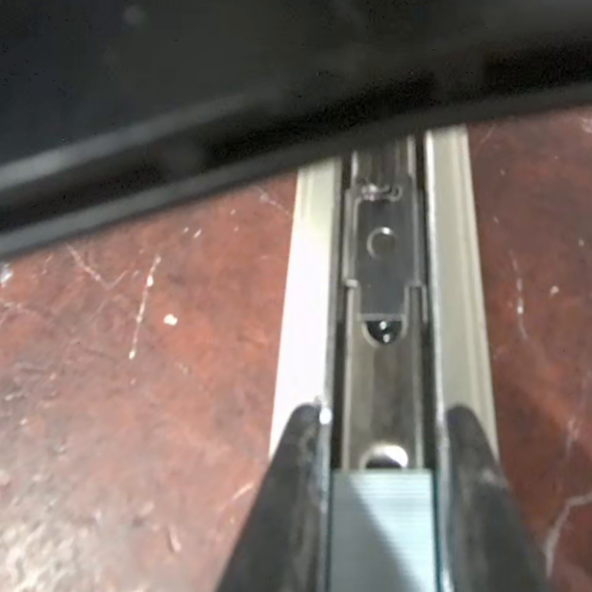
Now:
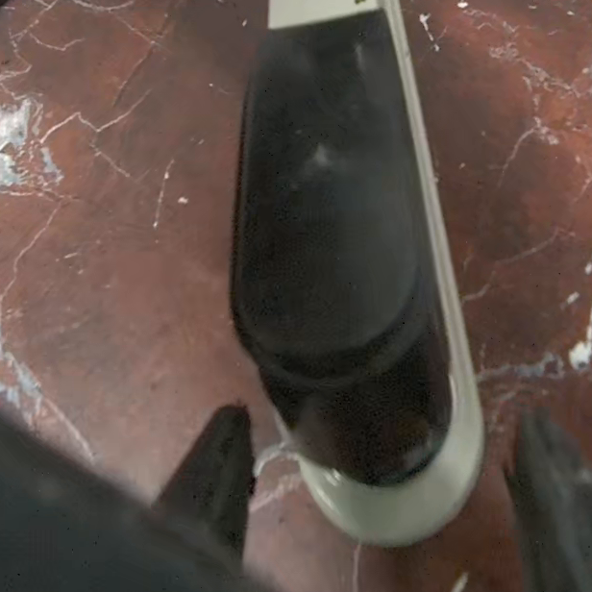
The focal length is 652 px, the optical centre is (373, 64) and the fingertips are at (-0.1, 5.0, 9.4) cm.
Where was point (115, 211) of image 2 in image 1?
[79, 331]
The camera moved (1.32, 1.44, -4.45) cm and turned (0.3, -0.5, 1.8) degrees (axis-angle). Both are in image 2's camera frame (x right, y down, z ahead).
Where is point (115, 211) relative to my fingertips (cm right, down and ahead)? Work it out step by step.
Match in image 1: (79, 331)
Lens distortion: small
With the camera's turn undone = (79, 331) rotated by (-0.3, 0.5, -1.8) degrees = (94, 343)
Disparity in y = 343 - 211 = 132 px
Pixels from centre = 343 - 64 = 279 px
Depth = (focal length * move down - pixels from centre * move ahead) / disparity = (652 * 1.44 - 279 * (-4.45)) / 132 = (938.88 - (-1241.55)) / 132 = 2180.43 / 132 = 16.5 cm
Right of the camera: about -6.5 cm
Down from the camera: about 3.5 cm
From the fingertips = (right, down, depth) - fingertips = (-6.5, 3.5, 16.5) - (-0.1, 5.0, 9.4) = (-6.4, -1.5, 7.1) cm
Between the fingers? no
